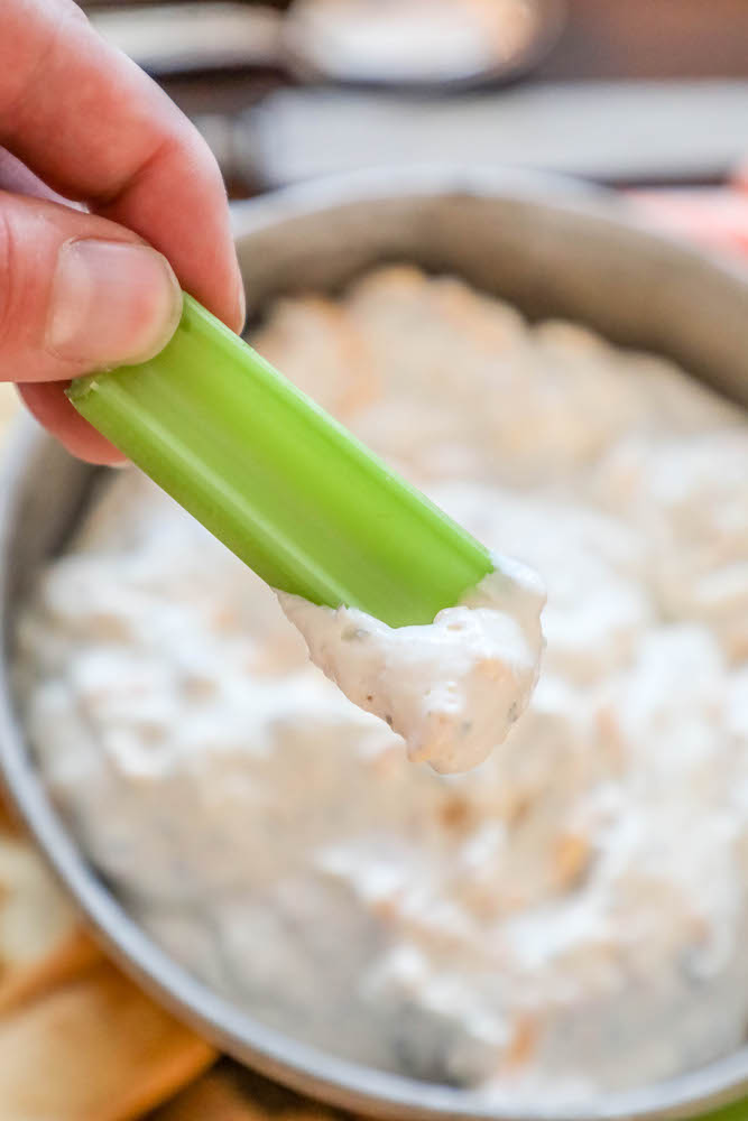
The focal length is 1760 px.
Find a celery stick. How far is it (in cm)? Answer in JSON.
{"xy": [280, 478], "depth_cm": 21.9}
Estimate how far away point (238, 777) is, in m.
0.28
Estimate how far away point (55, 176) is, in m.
0.25
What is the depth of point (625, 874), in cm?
27.3
